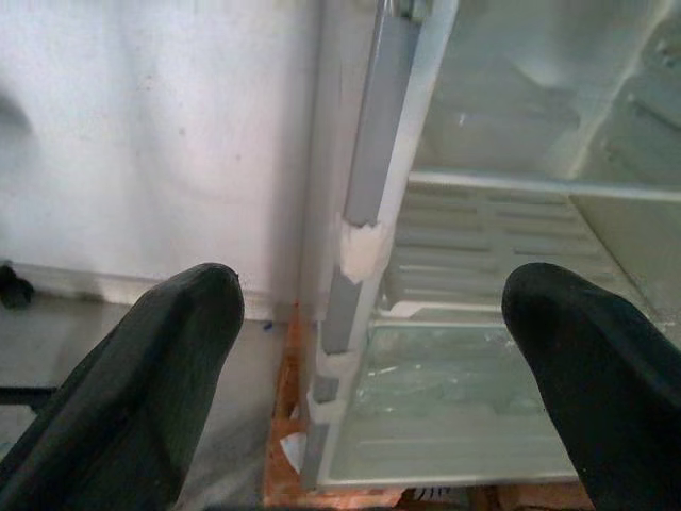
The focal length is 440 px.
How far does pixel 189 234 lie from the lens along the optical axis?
809mm

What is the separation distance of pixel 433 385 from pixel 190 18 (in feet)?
1.900

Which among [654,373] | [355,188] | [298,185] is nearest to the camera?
[654,373]

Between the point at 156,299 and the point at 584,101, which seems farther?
the point at 584,101

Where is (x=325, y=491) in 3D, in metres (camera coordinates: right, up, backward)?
(-0.023, -0.307, -0.559)

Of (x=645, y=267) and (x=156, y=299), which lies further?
(x=645, y=267)

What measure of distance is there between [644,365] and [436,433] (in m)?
0.583

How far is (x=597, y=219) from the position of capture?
23.57 inches

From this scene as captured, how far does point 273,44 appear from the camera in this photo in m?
0.580

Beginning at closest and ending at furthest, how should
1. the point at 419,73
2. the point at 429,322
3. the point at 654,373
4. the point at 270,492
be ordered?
the point at 654,373 < the point at 419,73 < the point at 429,322 < the point at 270,492

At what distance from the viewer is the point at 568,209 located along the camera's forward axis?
595 millimetres

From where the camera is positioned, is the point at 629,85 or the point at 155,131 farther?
the point at 155,131

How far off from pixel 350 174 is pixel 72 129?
624 mm

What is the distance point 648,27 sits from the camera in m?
0.508

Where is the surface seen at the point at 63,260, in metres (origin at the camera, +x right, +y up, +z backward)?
(-0.560, -0.011, -0.861)

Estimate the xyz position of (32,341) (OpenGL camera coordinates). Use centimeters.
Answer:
(-61.5, -17.1, -85.1)

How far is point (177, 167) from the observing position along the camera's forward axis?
0.712 meters

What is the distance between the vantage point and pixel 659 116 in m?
0.512

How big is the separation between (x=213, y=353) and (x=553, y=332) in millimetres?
67

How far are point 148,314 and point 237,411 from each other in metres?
0.819

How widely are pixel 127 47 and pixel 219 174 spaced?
21.9 centimetres

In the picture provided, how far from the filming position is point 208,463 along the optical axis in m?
0.747

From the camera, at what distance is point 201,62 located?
0.598m
